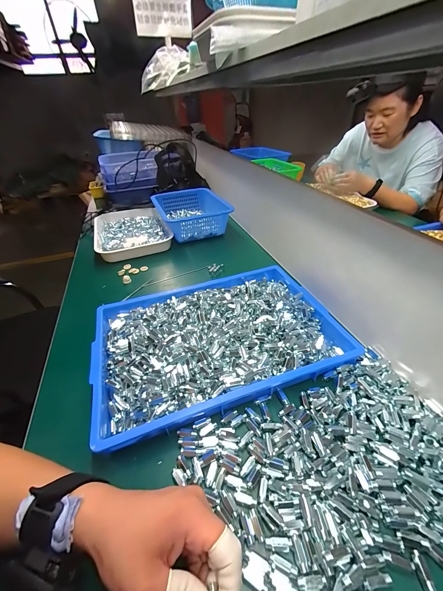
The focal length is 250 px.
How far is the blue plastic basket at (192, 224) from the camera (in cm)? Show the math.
Opposite edges: (162, 219), (234, 208)
Actual size ≈ 26.2 cm
Apparent size = √((234 − 162)² + (219 − 208)²) = 73 px
Depth = focal length × actual size ÷ apparent size = 250 × 26.2 ÷ 73 = 89.7 cm
